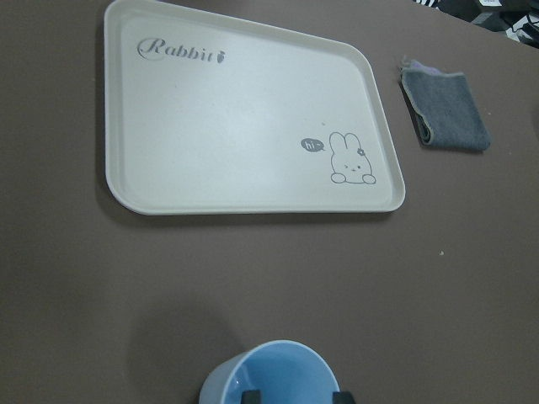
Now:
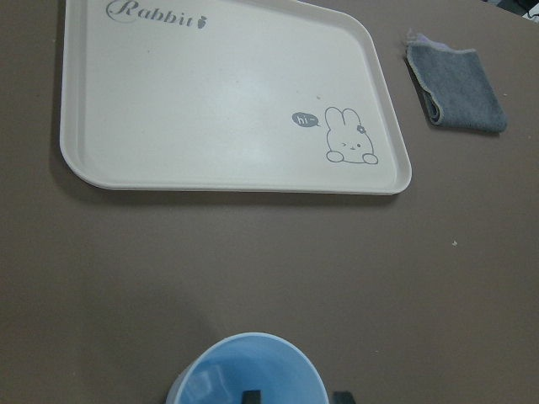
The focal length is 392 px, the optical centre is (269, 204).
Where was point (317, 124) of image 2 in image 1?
[322, 148]
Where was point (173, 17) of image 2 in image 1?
[196, 53]
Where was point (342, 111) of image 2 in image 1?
[344, 136]
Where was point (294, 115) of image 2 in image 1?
[302, 141]
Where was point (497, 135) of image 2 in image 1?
[481, 153]
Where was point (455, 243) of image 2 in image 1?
[442, 253]
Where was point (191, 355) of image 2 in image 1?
[221, 356]
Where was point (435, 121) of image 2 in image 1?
[426, 142]
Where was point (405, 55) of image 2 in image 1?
[400, 80]
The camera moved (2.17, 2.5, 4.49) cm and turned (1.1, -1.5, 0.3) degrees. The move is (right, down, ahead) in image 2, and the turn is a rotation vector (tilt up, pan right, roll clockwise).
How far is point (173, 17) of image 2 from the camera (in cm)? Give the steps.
In image 1: (196, 53)
Lens distortion: small
Without the rotation = (196, 53) rotated by (-1.1, 1.5, -0.3) degrees = (206, 63)
Shift in y = 63 - 17 = 46 px
Pixels from centre = 63 - 204 = -141 px
Depth = (focal length × move down - pixels from centre × move ahead) / shift = (392 × 2.5 - (-141) × 4.49) / 46 = (980 - (-633.09)) / 46 = 1613.09 / 46 = 35.1 cm
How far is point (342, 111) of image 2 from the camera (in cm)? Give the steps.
In image 1: (344, 136)
Lens distortion: small
Without the rotation = (344, 136) rotated by (-1.1, 1.5, -0.3) degrees = (354, 143)
Shift in y = 143 - 111 = 32 px
Pixels from centre = 143 - 204 = -61 px
Depth = (focal length × move down - pixels from centre × move ahead) / shift = (392 × 2.5 - (-61) × 4.49) / 32 = (980 - (-273.89)) / 32 = 1253.89 / 32 = 39.2 cm
